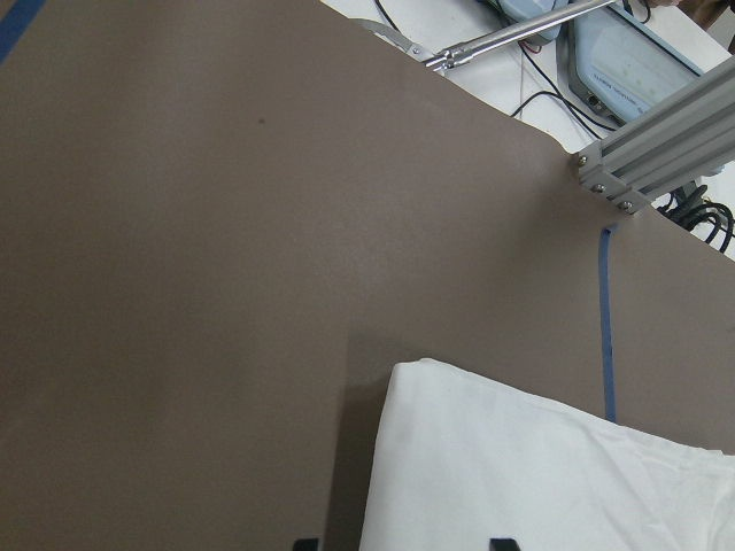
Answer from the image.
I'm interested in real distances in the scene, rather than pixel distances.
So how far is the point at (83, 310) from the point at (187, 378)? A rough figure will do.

5 cm.

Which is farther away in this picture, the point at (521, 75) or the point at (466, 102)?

The point at (521, 75).

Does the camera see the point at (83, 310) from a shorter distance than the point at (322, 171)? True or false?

True.

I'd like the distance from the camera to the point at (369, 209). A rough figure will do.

32 cm.

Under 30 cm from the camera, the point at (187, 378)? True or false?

True.

